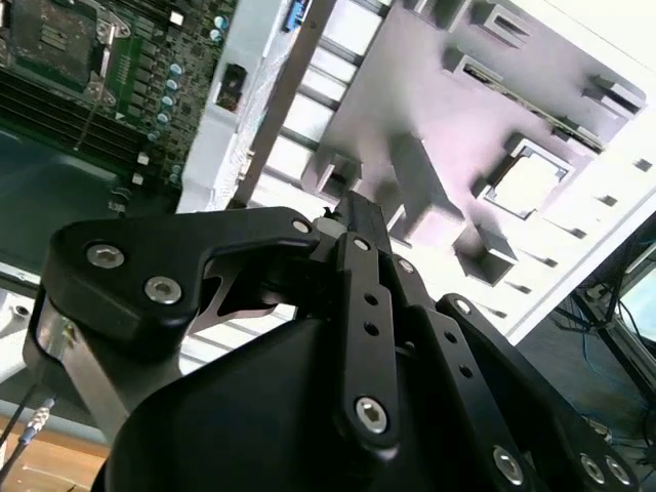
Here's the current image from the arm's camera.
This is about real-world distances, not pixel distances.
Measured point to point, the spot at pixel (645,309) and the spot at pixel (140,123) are 62.4 inches apart.
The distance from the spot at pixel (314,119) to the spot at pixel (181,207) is 6.6 inches.
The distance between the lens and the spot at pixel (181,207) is 8.8 inches.
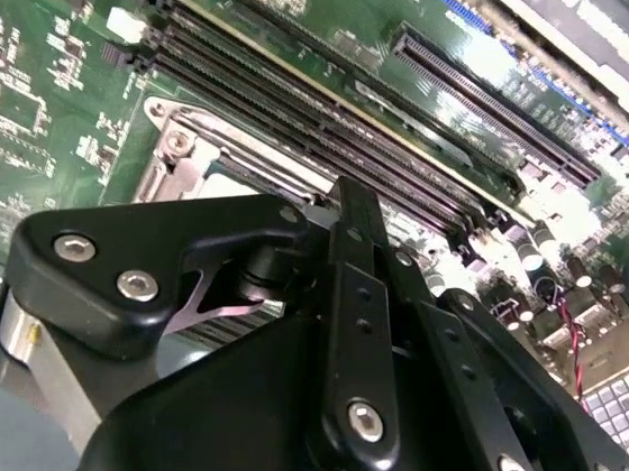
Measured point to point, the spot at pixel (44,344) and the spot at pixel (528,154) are 6.3 inches apart.
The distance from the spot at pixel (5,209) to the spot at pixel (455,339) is 7.8 inches.
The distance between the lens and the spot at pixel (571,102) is 6.0 inches.
